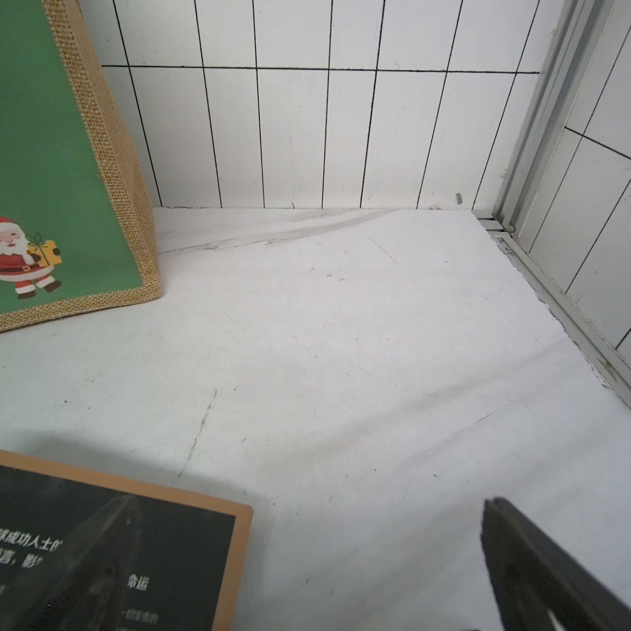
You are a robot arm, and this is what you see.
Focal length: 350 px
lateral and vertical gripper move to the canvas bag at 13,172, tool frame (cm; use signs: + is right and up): (-19.2, 6.4)
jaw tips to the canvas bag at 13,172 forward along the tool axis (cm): 17.6
